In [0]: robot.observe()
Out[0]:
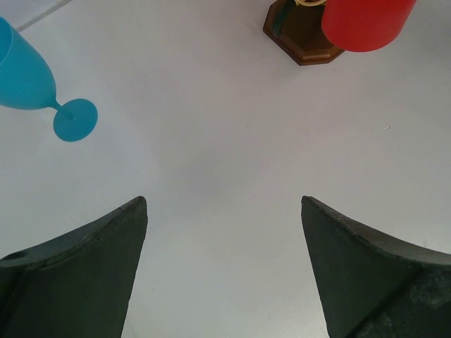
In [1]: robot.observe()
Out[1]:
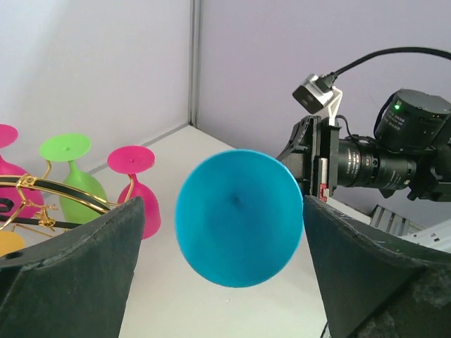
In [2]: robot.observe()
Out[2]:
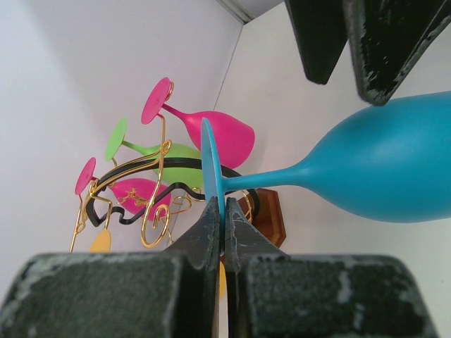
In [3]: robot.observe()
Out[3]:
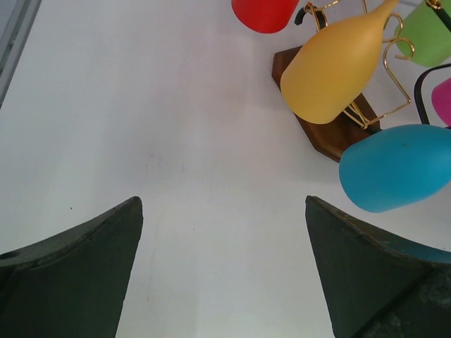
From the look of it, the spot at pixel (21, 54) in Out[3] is 391 millimetres from the camera.
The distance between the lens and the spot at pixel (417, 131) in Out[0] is 370 millimetres.
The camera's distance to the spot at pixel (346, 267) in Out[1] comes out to 95 millimetres.
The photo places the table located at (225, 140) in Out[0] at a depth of 397 millimetres.
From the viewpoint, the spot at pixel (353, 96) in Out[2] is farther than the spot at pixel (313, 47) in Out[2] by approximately 290 millimetres.
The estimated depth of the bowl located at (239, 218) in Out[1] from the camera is 192 millimetres.
